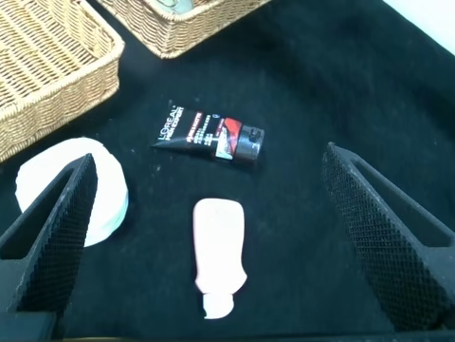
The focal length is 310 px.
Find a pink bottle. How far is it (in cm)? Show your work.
Pixel: (218, 249)
Edge pixels: (217, 199), (222, 318)
Size in the image = √((222 − 217)² + (318 − 199)²) = 119 px
True size ≈ 11.3 cm
Distance from the camera = focal length × true size / size in the image = 310 × 11.3 / 119 = 29.4 cm
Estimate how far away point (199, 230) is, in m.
0.311
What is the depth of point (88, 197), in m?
0.113
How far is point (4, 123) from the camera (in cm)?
28.0
